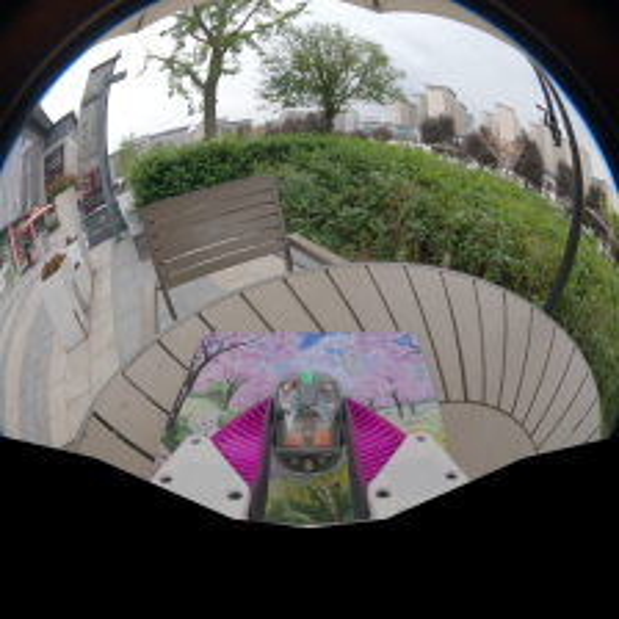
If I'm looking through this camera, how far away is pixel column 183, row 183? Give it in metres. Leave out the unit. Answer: 2.510
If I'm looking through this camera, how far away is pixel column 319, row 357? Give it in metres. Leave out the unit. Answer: 0.269
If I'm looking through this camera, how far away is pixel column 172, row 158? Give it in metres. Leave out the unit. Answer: 2.194
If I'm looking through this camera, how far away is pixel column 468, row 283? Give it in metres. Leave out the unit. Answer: 0.386
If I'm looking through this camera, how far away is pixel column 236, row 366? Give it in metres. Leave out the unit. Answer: 0.261
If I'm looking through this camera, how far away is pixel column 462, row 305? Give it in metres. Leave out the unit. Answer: 0.335
